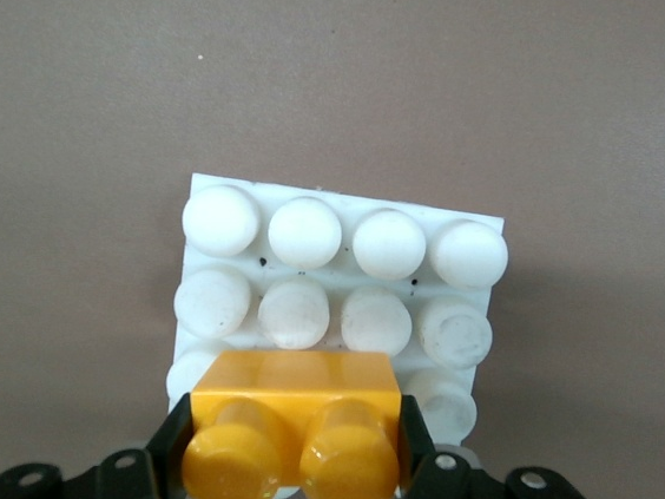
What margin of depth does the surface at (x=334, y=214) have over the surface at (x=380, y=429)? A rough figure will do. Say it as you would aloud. four centimetres
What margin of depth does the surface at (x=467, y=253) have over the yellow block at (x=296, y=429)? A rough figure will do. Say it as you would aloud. four centimetres
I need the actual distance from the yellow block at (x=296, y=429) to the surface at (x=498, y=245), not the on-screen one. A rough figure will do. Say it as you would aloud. ten centimetres
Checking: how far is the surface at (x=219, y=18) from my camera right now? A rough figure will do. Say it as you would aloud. eighteen centimetres
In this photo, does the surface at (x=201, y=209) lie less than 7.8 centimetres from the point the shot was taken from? nope
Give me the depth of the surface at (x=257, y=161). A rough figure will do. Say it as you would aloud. nineteen centimetres
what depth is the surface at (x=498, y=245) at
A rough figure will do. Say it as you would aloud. seventeen centimetres
